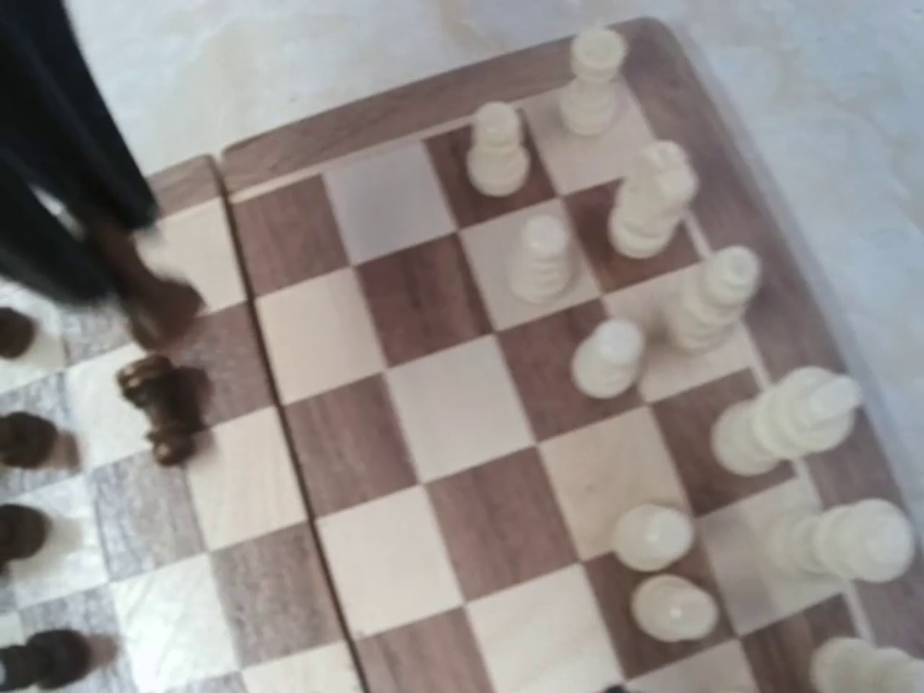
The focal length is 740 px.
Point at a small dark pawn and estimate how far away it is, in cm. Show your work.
Position in the image: (149, 381)
Opposite edges: (139, 361), (187, 458)
Apparent size = √((187 - 139)² + (458 - 361)²) = 108 px
Physical size ≈ 2.7 cm
Distance from the camera = focal length × physical size / apparent size = 740 × 2.7 / 108 = 18.5 cm
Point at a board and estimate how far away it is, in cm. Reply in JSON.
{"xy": [399, 501], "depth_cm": 17.8}
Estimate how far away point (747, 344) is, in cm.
18.4
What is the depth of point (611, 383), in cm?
17.2
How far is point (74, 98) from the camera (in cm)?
10.0
